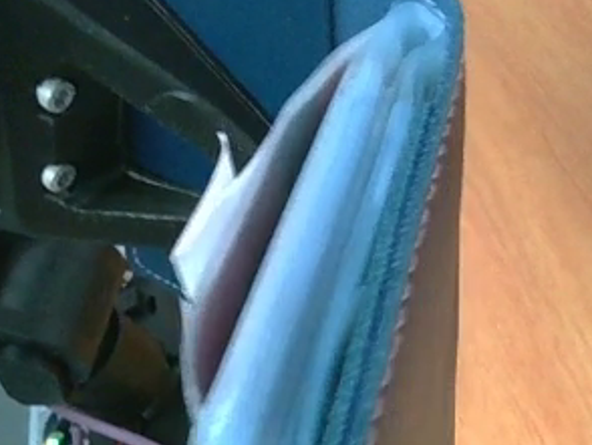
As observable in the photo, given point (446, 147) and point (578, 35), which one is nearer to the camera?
point (446, 147)

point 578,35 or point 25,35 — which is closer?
point 25,35

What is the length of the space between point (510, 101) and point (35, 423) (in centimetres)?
37.4

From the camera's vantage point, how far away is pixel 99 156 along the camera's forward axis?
16.7 centimetres

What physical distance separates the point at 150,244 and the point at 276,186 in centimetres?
8.0

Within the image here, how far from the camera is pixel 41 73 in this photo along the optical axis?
0.144 m

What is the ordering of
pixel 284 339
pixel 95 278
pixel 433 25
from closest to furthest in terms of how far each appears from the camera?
pixel 284 339 → pixel 433 25 → pixel 95 278

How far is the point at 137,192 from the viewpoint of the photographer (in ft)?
0.550

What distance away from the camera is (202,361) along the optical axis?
0.255 feet

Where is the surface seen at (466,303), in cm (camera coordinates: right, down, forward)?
(9.4, 4.5, 43.7)

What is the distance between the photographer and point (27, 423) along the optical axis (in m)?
0.523

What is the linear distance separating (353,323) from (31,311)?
325 millimetres

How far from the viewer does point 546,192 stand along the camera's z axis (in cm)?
45.7

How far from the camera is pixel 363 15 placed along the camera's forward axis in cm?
11.6

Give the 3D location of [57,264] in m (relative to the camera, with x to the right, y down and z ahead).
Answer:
(-0.118, 0.021, 0.389)

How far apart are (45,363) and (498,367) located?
22.8 cm

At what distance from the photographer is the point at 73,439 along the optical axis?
479 mm

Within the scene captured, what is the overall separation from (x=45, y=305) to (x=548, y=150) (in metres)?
0.299

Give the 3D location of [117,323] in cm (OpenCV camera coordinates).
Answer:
(-9.9, 5.6, 43.8)

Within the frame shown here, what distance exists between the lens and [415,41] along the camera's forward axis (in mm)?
99

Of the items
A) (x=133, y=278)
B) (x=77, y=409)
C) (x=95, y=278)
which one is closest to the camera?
(x=95, y=278)

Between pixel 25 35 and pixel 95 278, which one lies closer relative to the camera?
pixel 25 35

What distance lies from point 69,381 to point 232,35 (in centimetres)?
30.5
